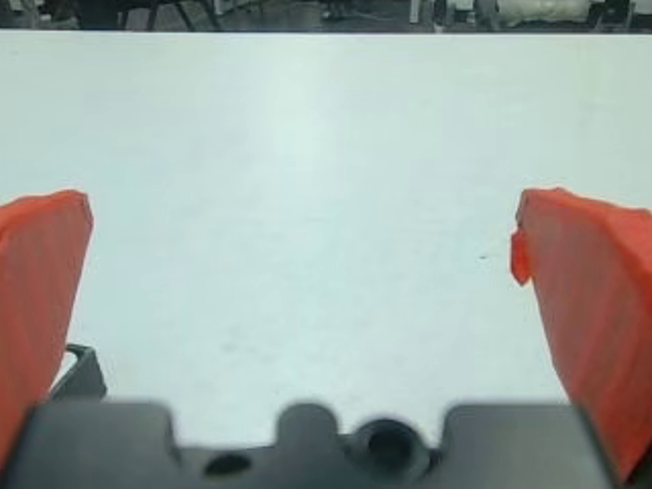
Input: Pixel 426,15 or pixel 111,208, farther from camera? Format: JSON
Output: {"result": "pixel 426,15"}
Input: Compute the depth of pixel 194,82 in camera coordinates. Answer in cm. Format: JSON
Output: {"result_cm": 48.7}
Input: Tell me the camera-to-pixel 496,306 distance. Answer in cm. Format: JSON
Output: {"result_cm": 23.6}
